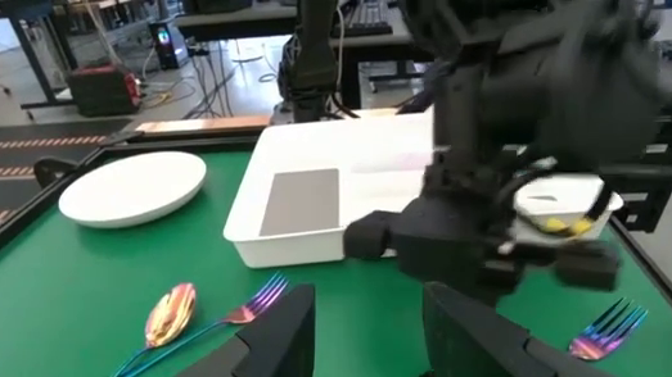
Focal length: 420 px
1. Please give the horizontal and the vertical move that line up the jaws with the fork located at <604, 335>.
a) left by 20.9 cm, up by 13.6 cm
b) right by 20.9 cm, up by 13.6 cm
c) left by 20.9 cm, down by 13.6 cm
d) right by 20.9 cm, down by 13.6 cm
d
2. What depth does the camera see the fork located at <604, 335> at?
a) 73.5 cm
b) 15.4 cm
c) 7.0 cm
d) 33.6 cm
d
